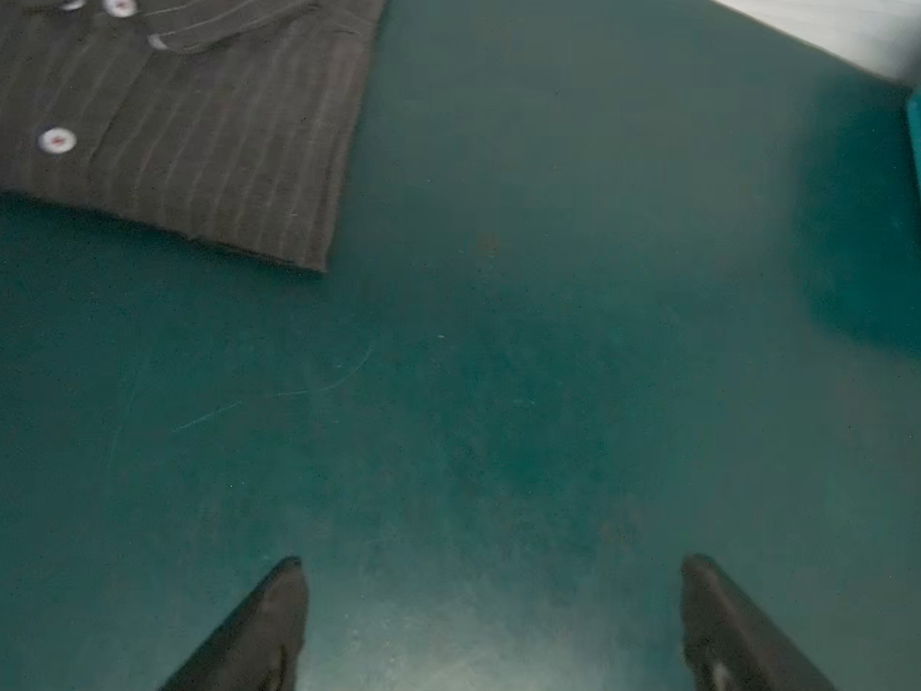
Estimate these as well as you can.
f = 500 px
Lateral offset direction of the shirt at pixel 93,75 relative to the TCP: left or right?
left

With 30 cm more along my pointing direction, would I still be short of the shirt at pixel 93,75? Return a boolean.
false

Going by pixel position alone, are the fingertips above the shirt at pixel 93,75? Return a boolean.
false

